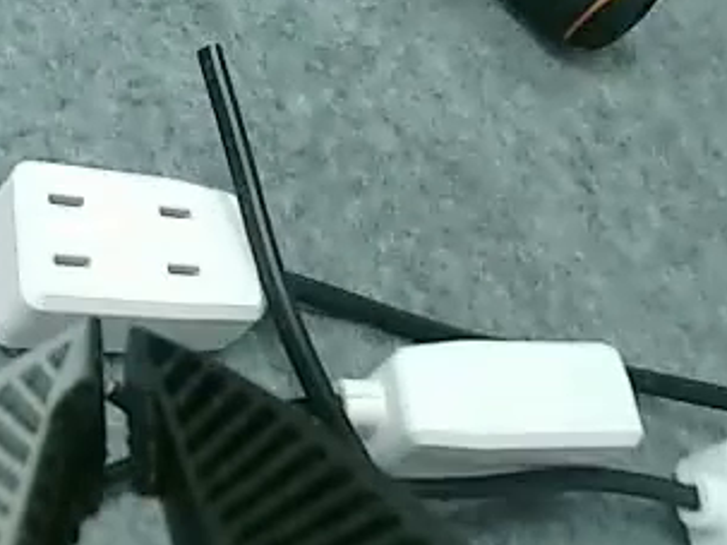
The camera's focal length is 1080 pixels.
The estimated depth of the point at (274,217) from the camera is twenty-three centimetres.
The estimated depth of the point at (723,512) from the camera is twenty-three centimetres.
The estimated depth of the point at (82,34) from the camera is twenty-three centimetres.
